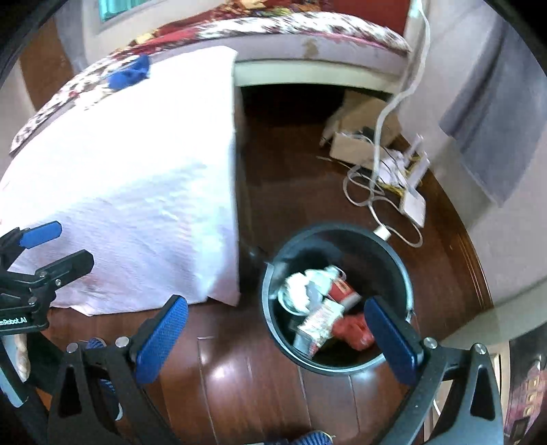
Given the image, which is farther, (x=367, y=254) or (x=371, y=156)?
(x=371, y=156)

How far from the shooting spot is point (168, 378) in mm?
402

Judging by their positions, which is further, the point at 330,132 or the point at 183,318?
the point at 330,132

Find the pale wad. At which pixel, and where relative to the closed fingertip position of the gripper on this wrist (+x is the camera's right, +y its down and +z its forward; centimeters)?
(297, 285), offset (4.0, 6.1, 27.1)

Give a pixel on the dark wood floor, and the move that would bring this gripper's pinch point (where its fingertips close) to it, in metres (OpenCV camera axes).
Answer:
(239,376), offset (-0.091, 0.305, 0.293)

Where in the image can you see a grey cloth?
(495, 119)

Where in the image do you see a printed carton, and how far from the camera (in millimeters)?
(319,322), 335 millimeters

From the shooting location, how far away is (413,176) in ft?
2.12

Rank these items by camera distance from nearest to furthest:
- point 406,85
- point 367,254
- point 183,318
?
point 183,318 < point 367,254 < point 406,85

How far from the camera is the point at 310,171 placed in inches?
29.08

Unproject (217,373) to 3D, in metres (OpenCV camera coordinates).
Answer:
(-0.145, 0.339, 0.423)

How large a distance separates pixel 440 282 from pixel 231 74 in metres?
0.79

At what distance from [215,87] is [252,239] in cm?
34.7

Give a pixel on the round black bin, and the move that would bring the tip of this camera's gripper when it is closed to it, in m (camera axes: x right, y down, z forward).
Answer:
(369, 259), offset (0.175, 0.009, 0.238)

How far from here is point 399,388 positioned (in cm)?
38.7

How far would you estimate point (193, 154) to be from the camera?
0.16m

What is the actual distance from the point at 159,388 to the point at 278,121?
1.14 m

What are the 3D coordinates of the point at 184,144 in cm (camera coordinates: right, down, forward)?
(-7.8, -7.8, 15.5)

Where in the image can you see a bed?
[307, 24]

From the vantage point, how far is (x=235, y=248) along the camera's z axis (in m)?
0.32

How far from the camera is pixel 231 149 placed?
0.17 meters

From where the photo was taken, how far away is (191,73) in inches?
10.08

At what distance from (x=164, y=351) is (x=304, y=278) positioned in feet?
1.16
